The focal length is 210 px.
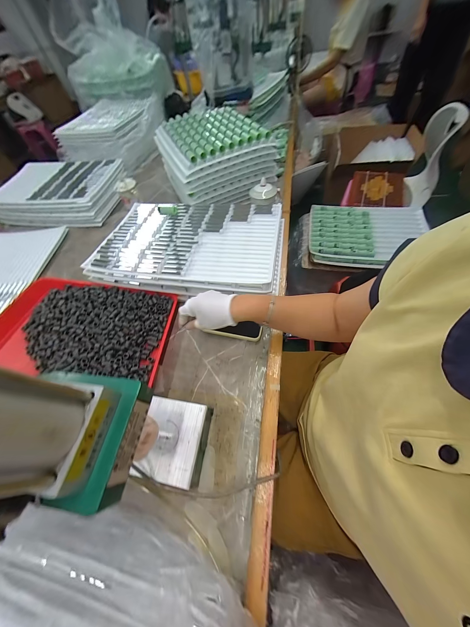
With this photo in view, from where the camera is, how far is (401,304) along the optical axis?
0.214m

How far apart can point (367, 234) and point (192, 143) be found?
72.7 centimetres

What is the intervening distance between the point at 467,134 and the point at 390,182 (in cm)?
142.6

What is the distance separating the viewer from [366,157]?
5.179ft

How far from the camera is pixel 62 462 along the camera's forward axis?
0.150m

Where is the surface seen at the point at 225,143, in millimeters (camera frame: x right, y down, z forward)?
(-29, -493, 599)

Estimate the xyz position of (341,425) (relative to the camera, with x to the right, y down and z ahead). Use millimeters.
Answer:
(147, 154, 285)

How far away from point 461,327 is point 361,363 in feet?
0.348

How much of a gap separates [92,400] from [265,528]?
1.058 ft

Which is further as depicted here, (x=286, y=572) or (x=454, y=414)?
(x=286, y=572)

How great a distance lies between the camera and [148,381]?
0.447 meters

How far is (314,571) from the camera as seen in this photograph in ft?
1.406

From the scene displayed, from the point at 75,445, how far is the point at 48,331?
1.537ft

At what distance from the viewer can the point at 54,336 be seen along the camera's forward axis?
48.3 cm

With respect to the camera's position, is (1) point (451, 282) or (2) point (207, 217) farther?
(2) point (207, 217)

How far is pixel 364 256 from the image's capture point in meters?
0.788

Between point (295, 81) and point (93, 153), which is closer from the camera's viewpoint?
point (93, 153)

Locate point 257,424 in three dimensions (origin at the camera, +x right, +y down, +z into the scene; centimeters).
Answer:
(4.3, 21.3, 39.7)

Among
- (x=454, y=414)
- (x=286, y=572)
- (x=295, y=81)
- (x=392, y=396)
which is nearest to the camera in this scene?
(x=454, y=414)

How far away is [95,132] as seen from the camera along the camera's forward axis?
963 mm

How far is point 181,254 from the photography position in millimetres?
546

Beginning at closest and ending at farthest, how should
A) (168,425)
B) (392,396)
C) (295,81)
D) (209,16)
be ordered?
(392,396), (168,425), (209,16), (295,81)

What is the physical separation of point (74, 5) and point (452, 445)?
7.100 feet
